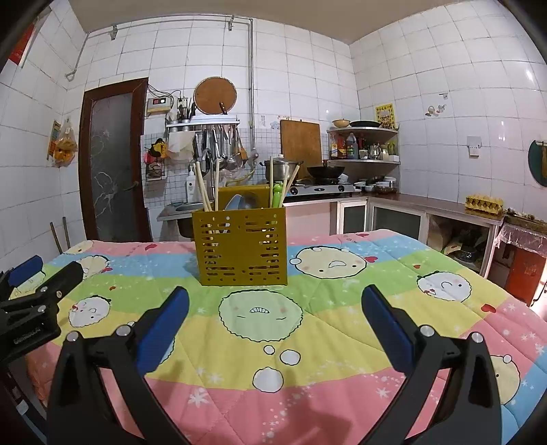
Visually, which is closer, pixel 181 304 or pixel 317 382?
pixel 181 304

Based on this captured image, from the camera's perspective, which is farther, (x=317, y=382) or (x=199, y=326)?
(x=199, y=326)

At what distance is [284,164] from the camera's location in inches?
56.86

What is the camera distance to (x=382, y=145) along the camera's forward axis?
1.813m

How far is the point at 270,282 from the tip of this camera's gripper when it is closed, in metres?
0.227

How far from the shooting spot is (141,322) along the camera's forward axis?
70 mm

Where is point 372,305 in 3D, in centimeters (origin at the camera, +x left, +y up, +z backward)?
(-5.0, -4.1, -9.3)

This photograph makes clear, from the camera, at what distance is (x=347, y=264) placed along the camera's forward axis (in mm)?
382

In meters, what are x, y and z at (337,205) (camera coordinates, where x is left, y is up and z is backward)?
(-0.459, 0.142, -1.488)

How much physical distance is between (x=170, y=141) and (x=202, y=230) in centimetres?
131.2

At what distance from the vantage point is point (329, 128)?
1.999m

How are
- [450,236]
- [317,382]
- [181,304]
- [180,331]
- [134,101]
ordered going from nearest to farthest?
[181,304] < [317,382] < [180,331] < [450,236] < [134,101]

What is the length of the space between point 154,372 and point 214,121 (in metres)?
1.695

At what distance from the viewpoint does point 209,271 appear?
0.341 metres

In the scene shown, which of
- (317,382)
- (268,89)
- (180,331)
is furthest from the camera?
(268,89)

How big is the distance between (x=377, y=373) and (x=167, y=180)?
1.733 meters

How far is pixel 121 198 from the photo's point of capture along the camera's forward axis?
1.392 meters

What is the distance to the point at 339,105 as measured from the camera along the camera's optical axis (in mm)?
2001

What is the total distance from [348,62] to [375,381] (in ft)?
9.670

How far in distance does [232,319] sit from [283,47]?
2390 mm

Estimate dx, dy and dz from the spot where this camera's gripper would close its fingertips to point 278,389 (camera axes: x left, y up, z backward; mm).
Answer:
(-2, -112, -19)

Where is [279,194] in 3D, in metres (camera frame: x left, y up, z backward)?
(-0.009, 0.056, -0.385)

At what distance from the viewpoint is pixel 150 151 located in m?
1.250

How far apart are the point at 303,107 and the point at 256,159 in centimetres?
75.8

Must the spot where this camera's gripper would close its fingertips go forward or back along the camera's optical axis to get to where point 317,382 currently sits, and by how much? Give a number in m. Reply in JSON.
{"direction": "forward", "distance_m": 0.022}

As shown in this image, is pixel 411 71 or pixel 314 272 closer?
pixel 314 272

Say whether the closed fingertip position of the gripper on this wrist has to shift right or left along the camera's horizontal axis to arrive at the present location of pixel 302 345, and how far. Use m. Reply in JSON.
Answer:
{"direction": "right", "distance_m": 0.030}
